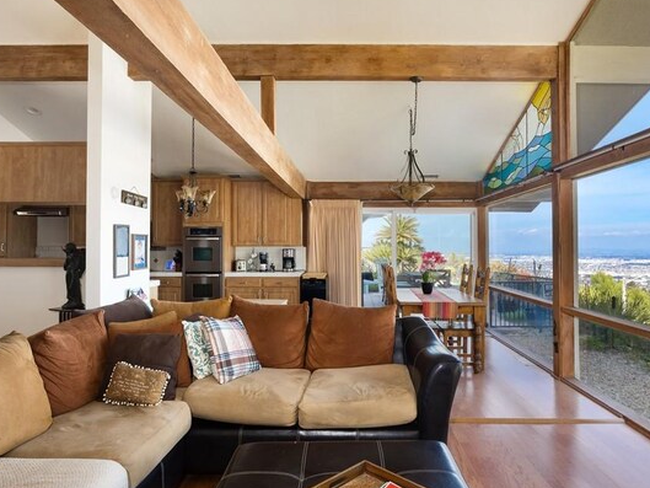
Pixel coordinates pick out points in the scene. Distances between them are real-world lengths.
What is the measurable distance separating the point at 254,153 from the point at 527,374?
11.2 ft

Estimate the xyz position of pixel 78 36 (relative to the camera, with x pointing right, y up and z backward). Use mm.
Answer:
(-2323, 1951, -3750)

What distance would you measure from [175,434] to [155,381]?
316mm

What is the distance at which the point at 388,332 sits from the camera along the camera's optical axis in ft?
9.07

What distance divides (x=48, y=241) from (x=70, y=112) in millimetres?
1880

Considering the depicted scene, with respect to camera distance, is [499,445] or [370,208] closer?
[499,445]

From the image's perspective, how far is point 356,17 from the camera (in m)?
3.46

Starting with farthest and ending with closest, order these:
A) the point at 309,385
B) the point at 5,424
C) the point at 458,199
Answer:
1. the point at 458,199
2. the point at 309,385
3. the point at 5,424

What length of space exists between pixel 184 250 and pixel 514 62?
5130mm

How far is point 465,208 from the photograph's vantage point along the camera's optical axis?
21.1ft

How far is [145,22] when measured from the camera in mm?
1548

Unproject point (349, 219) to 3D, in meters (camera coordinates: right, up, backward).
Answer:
(0.42, 0.41, -6.44)

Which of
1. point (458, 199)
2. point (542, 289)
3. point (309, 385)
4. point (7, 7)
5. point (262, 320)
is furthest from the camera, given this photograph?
point (458, 199)

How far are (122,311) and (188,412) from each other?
0.93 m

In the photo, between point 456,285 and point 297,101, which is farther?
point 456,285

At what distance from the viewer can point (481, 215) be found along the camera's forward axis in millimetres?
6309

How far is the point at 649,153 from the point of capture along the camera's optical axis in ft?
8.59

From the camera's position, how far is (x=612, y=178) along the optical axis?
3113mm

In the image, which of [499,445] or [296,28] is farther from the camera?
[296,28]

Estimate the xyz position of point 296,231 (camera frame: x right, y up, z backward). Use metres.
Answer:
(-0.47, 0.20, -6.52)

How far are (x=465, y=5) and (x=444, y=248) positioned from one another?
390 centimetres

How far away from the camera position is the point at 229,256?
21.3 feet

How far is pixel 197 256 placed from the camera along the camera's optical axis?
624 cm
